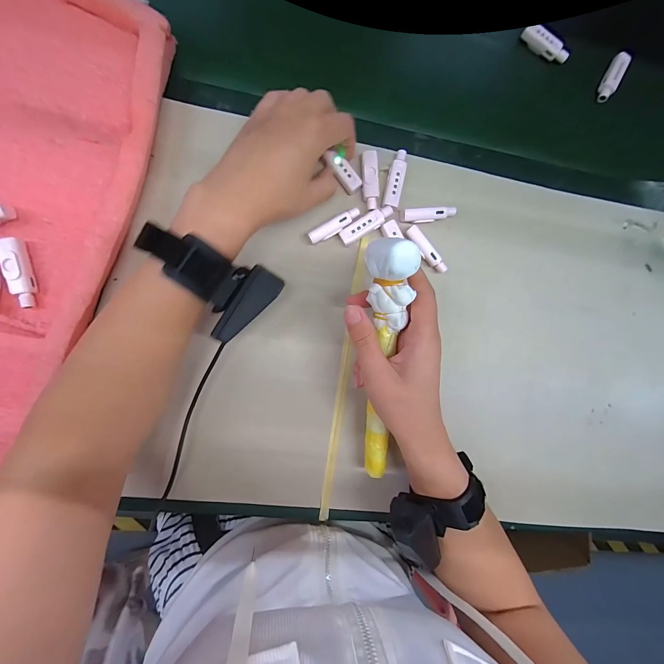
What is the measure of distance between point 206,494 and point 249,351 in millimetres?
137

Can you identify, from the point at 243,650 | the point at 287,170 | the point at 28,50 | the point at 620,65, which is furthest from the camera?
the point at 620,65

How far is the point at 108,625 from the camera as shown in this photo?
59.8 cm

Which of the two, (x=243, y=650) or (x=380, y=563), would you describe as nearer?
(x=243, y=650)

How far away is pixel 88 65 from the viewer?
0.26 metres

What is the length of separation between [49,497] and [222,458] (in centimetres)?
13.3

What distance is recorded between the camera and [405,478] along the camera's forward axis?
0.961 feet

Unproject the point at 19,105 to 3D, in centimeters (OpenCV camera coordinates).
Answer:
(-26.3, -19.1, 25.6)

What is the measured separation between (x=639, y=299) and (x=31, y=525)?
1.874 feet

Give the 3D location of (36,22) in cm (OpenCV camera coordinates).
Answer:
(-25.2, -26.4, 25.9)

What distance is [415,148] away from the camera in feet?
1.04

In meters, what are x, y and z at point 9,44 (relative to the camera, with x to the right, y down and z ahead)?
(-0.272, -0.242, 0.256)

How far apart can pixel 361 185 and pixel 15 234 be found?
1.002 ft

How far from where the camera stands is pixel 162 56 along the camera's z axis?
25.8cm

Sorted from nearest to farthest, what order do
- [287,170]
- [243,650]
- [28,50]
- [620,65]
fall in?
[243,650] < [287,170] < [28,50] < [620,65]

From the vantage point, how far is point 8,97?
25.4cm

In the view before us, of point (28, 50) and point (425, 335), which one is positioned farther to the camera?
point (28, 50)

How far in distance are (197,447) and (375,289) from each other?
218mm

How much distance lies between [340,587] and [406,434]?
0.15 metres

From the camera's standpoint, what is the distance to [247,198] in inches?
8.50

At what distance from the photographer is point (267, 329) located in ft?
0.98

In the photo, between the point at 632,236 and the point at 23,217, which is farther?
the point at 632,236

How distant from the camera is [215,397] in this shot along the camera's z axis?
290 mm
